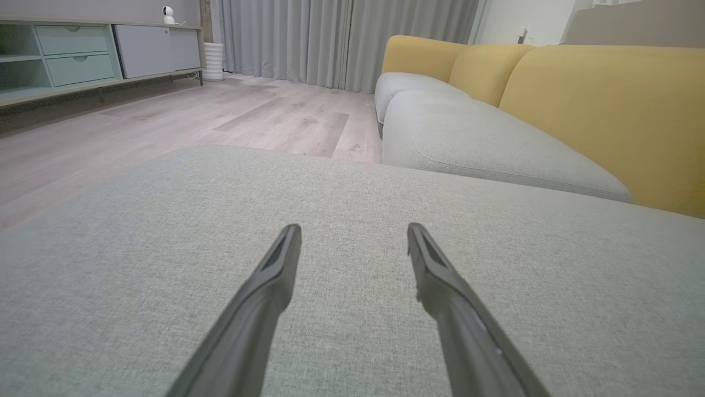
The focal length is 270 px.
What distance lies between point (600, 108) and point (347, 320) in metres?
1.078

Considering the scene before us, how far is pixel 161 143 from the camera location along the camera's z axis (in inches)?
51.50

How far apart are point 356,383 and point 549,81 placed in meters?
1.392

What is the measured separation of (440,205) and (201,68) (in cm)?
299.5

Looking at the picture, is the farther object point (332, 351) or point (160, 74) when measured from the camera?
point (160, 74)

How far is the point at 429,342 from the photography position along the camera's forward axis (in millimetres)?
169

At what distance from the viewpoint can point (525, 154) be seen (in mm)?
643

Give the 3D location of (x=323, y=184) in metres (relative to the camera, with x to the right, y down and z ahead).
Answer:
(-0.035, -0.030, 0.327)

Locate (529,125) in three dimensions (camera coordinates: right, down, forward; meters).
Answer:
(0.652, -0.310, 0.977)

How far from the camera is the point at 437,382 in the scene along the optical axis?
0.492ft

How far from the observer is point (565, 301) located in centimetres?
20.5

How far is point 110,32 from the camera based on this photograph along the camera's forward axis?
5.093ft

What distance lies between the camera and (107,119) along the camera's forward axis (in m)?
1.496

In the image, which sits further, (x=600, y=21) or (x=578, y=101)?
(x=600, y=21)

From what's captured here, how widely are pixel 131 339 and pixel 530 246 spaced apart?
32.4 centimetres

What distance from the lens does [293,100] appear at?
2.486 metres

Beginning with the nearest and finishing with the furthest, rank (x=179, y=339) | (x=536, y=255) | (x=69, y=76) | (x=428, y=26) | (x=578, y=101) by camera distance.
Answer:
1. (x=179, y=339)
2. (x=536, y=255)
3. (x=578, y=101)
4. (x=69, y=76)
5. (x=428, y=26)

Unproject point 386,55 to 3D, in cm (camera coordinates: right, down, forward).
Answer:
(33.8, -153.7, 266.0)

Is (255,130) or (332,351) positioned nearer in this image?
(332,351)

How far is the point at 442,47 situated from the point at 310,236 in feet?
9.309

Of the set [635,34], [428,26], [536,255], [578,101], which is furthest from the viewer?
[428,26]

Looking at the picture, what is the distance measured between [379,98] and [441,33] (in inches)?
72.93

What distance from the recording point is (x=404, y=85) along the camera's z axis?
5.489 ft
